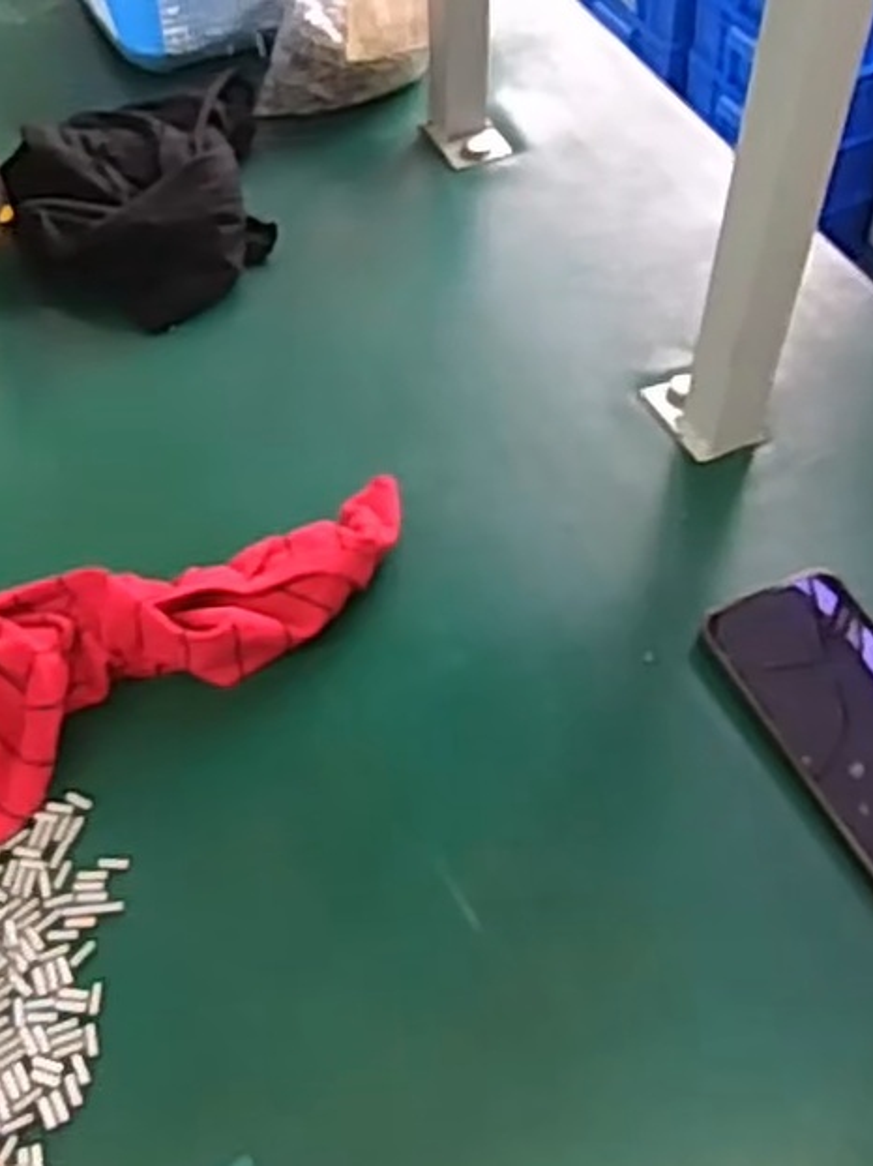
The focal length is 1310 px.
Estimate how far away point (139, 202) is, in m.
0.805
